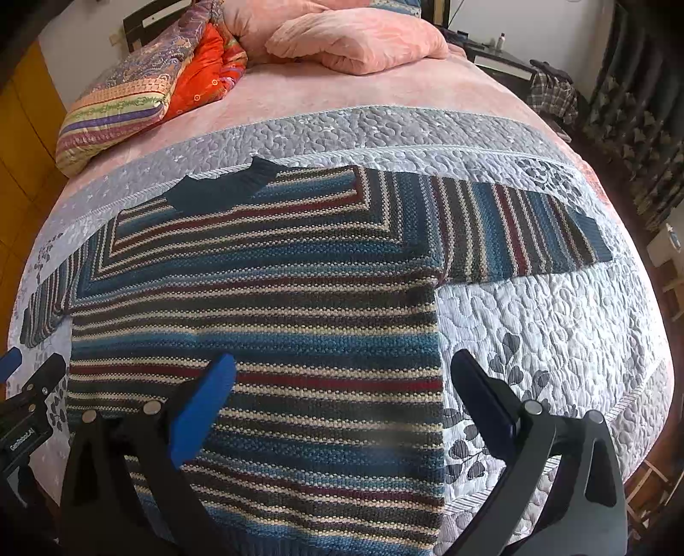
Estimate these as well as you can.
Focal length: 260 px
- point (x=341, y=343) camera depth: 24 cm
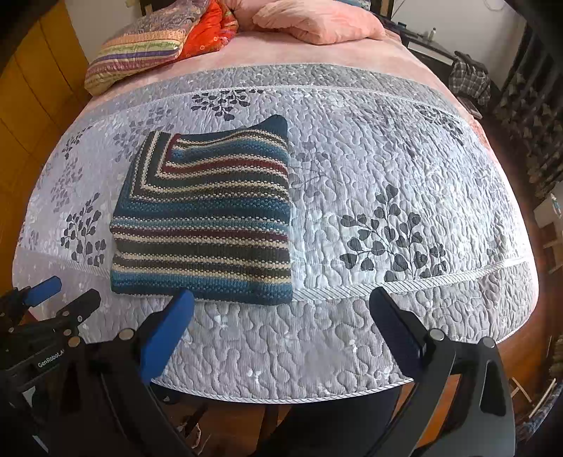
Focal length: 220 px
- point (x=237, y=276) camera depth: 23 cm
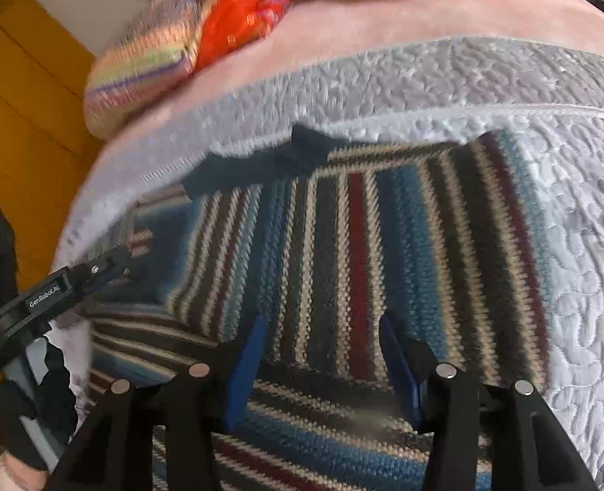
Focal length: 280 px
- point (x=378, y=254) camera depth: 18 cm
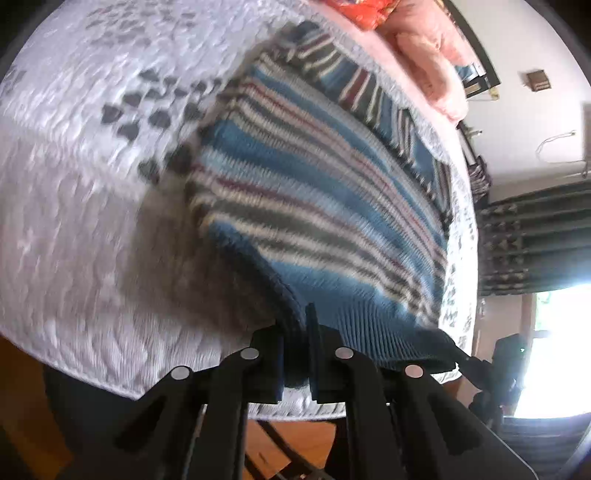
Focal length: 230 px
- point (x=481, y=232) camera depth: 193 cm
